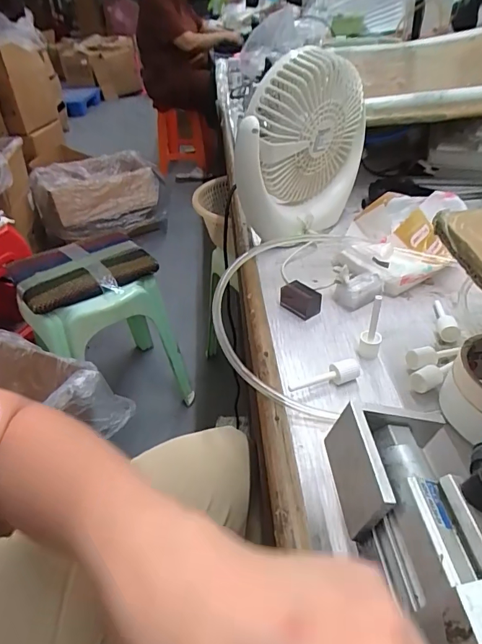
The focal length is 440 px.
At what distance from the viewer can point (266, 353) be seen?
40.1 centimetres

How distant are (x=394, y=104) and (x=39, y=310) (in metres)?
0.814

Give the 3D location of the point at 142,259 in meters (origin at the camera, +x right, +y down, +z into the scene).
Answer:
(-0.246, -0.156, 1.087)

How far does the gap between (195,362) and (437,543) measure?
190.4 centimetres

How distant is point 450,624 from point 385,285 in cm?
35.7

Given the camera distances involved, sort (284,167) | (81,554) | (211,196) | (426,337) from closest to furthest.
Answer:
(81,554) < (426,337) < (284,167) < (211,196)

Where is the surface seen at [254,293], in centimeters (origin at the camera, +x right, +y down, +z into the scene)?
(1.5, -3.1, 48.1)

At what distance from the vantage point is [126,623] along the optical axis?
14.4cm

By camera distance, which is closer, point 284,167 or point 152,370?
point 284,167

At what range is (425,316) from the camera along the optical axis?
1.501ft

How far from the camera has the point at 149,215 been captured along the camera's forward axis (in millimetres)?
2097

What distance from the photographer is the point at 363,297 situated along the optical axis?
1.504 feet

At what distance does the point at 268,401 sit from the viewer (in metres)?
0.357

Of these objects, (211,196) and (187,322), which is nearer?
(211,196)

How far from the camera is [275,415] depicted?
0.348 metres

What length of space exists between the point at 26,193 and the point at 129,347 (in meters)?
1.076

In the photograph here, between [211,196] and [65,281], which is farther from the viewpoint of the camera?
[211,196]

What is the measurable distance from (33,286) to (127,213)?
45.73 inches

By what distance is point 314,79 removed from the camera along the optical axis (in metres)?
0.484

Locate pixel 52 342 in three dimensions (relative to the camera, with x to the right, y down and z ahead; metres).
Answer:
(-0.435, 0.047, 1.012)

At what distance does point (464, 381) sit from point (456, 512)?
0.473ft

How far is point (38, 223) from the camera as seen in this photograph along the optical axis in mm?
2114

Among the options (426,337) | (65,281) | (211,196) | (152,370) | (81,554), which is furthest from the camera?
(152,370)
